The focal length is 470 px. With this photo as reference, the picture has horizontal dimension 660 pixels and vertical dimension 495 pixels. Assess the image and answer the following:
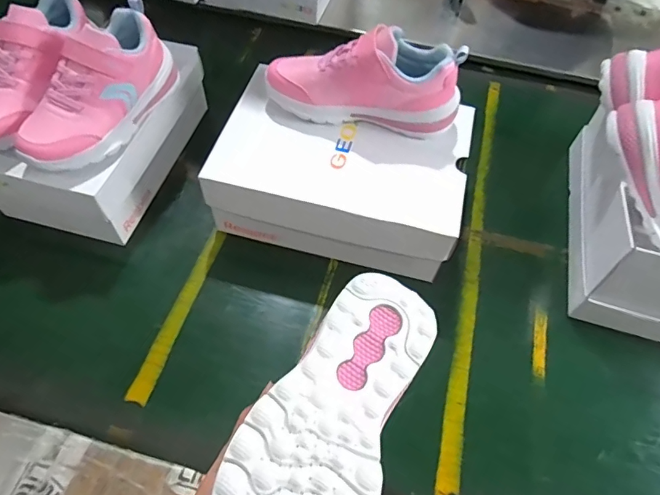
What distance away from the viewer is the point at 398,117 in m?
0.585

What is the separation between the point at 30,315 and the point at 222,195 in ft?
0.934

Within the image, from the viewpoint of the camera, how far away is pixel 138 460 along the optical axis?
1.538ft

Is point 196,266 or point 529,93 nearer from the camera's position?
point 196,266

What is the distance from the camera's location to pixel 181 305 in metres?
0.597

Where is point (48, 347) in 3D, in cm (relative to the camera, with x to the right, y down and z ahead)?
(-34.1, 12.1, 56.7)

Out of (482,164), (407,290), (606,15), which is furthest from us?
(606,15)

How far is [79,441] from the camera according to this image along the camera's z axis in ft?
1.557

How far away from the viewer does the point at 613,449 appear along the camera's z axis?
537mm

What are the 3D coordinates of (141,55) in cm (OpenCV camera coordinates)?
(-22.8, -23.2, 56.6)

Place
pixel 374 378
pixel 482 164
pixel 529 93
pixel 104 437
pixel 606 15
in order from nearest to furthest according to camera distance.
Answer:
pixel 374 378
pixel 104 437
pixel 482 164
pixel 529 93
pixel 606 15

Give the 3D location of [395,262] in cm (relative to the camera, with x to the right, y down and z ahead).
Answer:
(8.7, 2.0, 62.4)

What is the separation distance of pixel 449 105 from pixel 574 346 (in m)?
0.352

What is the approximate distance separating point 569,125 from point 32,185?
85.2 centimetres

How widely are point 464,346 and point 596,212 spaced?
9.88 inches

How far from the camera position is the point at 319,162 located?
0.584 meters

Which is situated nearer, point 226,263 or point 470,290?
point 470,290

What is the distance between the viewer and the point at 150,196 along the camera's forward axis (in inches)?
26.42

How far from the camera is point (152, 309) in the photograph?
1.965ft

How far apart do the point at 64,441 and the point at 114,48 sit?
1.407 ft

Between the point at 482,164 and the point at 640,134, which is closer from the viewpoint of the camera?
the point at 640,134

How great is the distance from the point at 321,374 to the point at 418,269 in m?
0.317

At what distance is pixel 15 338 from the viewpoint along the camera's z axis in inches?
22.41
